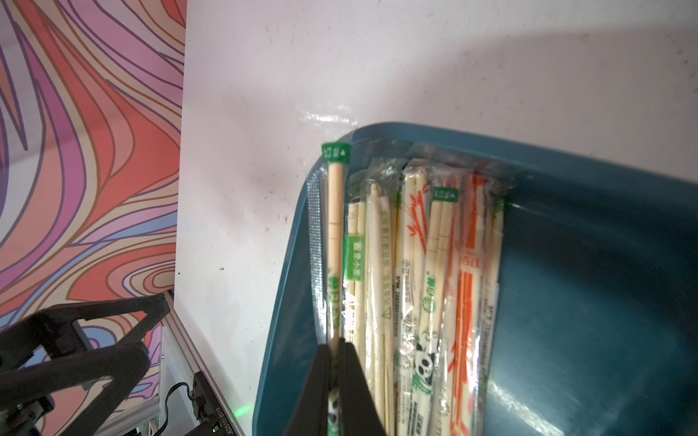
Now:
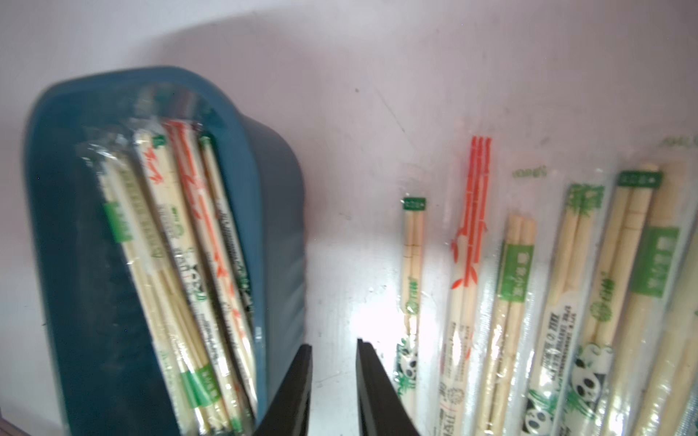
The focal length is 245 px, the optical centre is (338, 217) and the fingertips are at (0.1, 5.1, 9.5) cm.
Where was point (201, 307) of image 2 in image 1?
[419, 396]
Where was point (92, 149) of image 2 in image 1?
[360, 178]
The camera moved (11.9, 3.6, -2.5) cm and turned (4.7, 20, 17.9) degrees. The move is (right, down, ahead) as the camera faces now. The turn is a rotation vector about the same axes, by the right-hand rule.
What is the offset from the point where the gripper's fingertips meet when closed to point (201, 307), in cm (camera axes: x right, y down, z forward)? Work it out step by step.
Match in image 1: (419, 396)
Lens distortion: small
Corrected for the turn = (419, 396) rotated by (-4.7, -20, -17.9) degrees = (386, 390)
Shift in x = 386 - 201 = 185 px
Pixels from centre = 386 - 338 = 48 px
Depth = (focal length · move right - pixels from centre · move ahead) / shift = (245 · 11.9 - 48 · (-2.5)) / 185 = (2915.5 - (-120)) / 185 = 3035.5 / 185 = 16.4 cm
Right of the camera ≈ -9.2 cm
Down from the camera ≈ 5.6 cm
From the fingertips = (right, down, depth) - fingertips = (-9.2, 5.6, 16.4) - (0.1, 5.1, 9.5) = (-9.3, 0.5, 6.9) cm
Is that point where the fingertips would close? no
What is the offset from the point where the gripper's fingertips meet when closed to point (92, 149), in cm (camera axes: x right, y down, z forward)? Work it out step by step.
Match in image 1: (360, 178)
Lens distortion: small
Corrected for the turn = (360, 178) rotated by (-4.7, -20, -17.9) degrees = (264, 206)
Shift in x = 264 - 92 = 172 px
Pixels from centre = 264 - 338 = -74 px
Depth = (focal length · move right - pixels from centre · move ahead) / shift = (245 · 11.9 - (-74) · (-2.5)) / 172 = (2915.5 - 185) / 172 = 2730.5 / 172 = 15.9 cm
Right of the camera ≈ -16.0 cm
Down from the camera ≈ -4.2 cm
From the fingertips = (right, down, depth) - fingertips = (-16.0, -4.2, 15.9) - (0.1, 5.1, 9.5) = (-16.1, -9.3, 6.4) cm
Is that point where the fingertips would close? no
